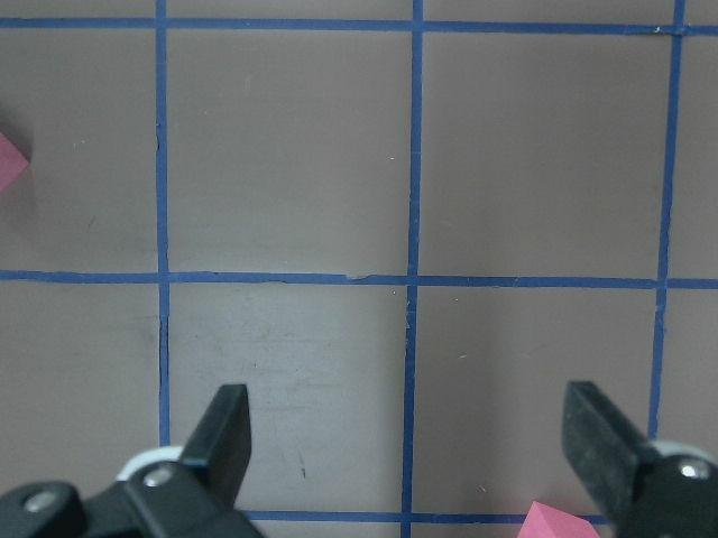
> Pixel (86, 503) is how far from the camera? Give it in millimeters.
100
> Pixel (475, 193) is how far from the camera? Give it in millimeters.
498
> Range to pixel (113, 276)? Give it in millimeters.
504
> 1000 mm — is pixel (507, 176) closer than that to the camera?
Yep
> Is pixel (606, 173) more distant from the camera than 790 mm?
Nope
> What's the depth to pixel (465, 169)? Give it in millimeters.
496
